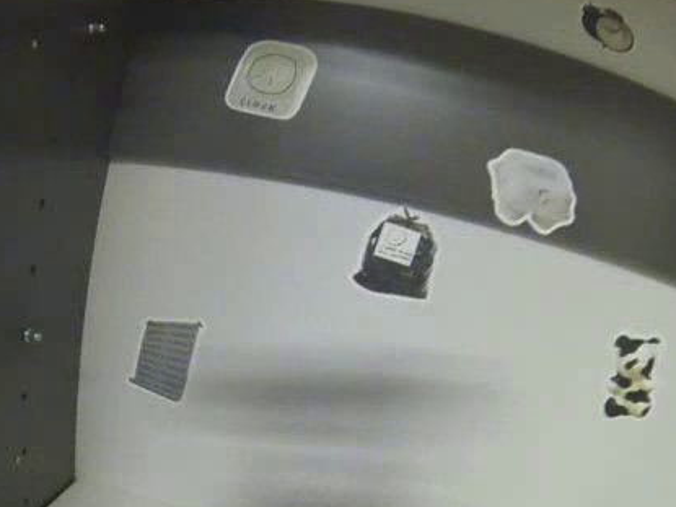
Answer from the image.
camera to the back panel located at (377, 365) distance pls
About 0.228m from the camera.
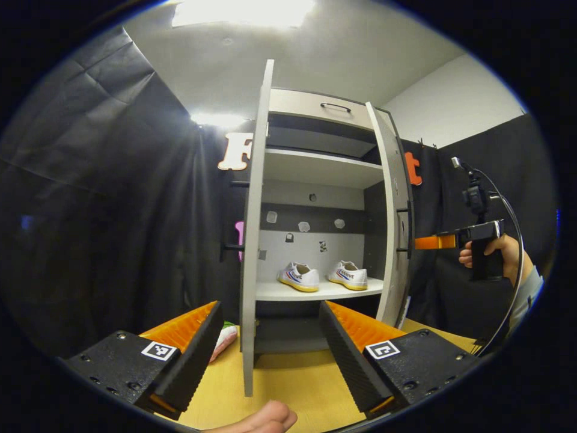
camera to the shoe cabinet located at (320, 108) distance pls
About 0.560m from the camera.
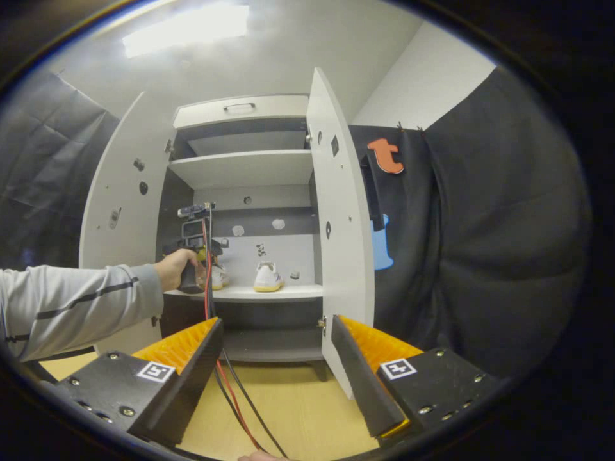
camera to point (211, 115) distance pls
About 0.573m from the camera.
